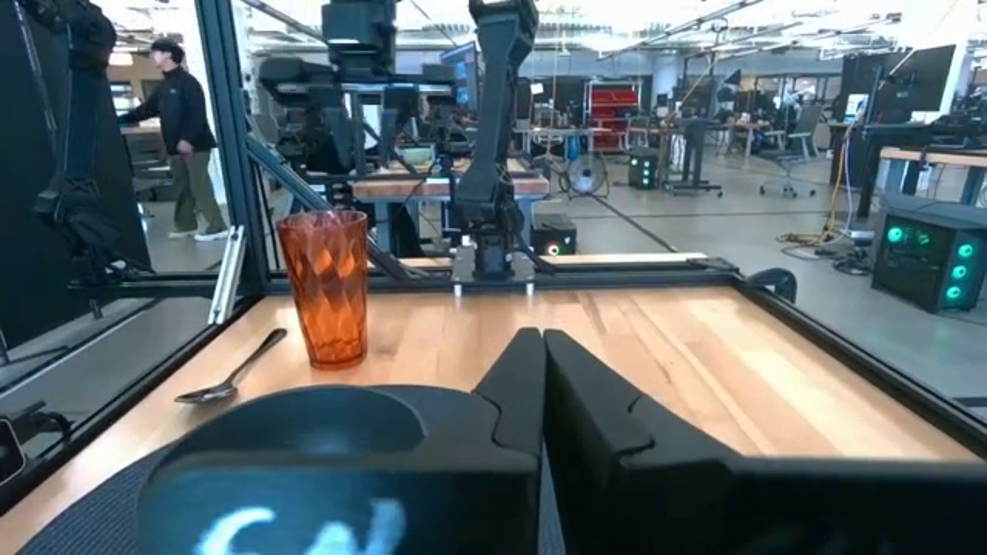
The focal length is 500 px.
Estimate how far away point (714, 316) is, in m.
0.646
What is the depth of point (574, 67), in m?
4.202
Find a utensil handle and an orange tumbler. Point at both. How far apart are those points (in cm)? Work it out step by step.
Utensil handle: at (279, 333), depth ≈ 60.8 cm
Orange tumbler: at (324, 236), depth ≈ 49.8 cm
Offset across the image ≈ 14.3 cm
Depth offset = 60.8 − 49.8 = 11.0 cm
Total distance = √(offset across the image² + depth offset²) = √(14.3² + 11.0²) = 18.0 cm
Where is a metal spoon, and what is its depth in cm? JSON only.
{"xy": [196, 398], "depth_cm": 46.7}
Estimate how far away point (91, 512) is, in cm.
32.8
